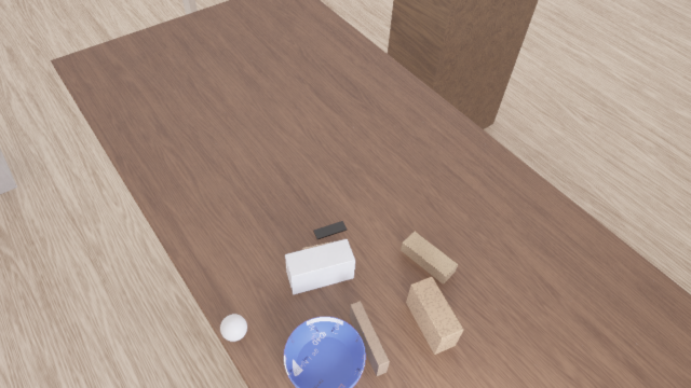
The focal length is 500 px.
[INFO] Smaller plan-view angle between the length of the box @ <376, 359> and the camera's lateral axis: 67 deg
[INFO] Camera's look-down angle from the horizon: 52 deg
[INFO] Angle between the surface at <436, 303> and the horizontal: 0 deg
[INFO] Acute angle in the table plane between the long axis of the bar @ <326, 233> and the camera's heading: 65 deg
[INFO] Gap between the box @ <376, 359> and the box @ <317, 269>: 6.8 cm
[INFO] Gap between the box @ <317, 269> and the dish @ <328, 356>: 7.3 cm
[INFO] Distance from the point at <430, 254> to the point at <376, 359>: 22.8 cm
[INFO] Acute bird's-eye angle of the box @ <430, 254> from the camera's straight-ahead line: 48 deg
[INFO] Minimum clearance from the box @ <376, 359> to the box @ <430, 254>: 14.9 cm
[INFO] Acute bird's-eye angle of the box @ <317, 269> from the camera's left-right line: 18 deg
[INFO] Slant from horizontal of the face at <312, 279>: 90 deg
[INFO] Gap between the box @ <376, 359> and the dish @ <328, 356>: 0.6 cm
